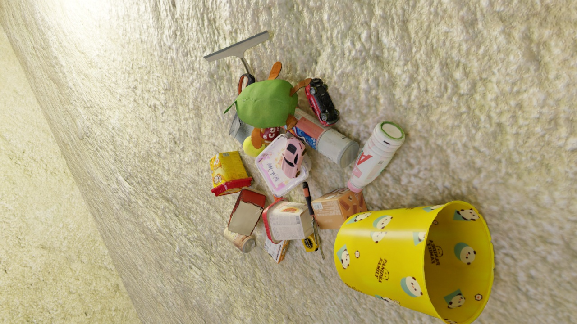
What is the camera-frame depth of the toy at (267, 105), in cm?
102.4
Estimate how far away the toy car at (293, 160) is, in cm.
105.9
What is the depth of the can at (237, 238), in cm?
145.7
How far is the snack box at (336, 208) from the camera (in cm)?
103.6
